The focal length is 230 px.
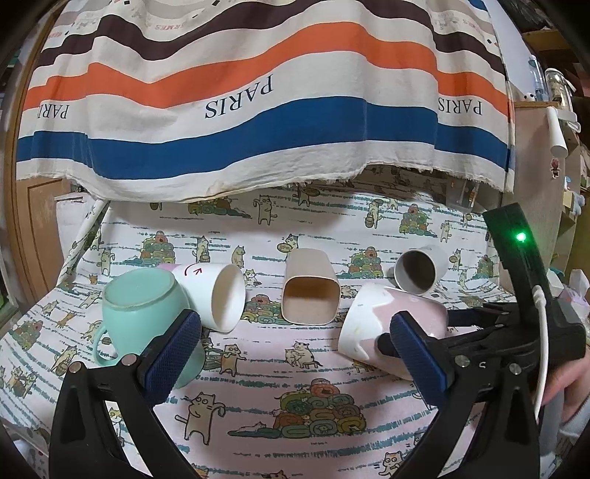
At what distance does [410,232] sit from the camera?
16.41 inches

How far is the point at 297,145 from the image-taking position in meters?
0.258

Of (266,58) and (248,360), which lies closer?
(248,360)

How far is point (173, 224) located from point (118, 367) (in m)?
0.349

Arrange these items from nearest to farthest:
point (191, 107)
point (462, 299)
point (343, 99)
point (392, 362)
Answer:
1. point (392, 362)
2. point (343, 99)
3. point (191, 107)
4. point (462, 299)

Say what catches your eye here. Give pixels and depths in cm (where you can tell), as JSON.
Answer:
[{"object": "mint mug", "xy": [144, 313], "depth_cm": 13.4}, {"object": "beige square cup", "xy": [310, 287], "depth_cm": 33.3}, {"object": "white cup", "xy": [218, 295]}, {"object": "grey cup", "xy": [420, 269], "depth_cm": 40.5}]

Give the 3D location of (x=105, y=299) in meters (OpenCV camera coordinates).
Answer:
(-0.150, 0.042, 0.130)

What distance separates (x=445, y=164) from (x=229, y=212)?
46.7 centimetres

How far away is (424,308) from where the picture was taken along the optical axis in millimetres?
170

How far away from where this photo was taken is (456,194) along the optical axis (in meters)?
0.416

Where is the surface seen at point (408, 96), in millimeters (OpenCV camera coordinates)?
(193, -251, 284)

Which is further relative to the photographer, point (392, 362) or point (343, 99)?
point (343, 99)

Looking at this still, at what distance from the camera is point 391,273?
0.422 metres

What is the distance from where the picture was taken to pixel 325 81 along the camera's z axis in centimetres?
23.5

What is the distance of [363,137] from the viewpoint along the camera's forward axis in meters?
0.281

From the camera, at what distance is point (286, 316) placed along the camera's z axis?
274mm

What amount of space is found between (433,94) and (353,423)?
0.478 metres

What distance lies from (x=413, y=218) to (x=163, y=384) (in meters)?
0.463
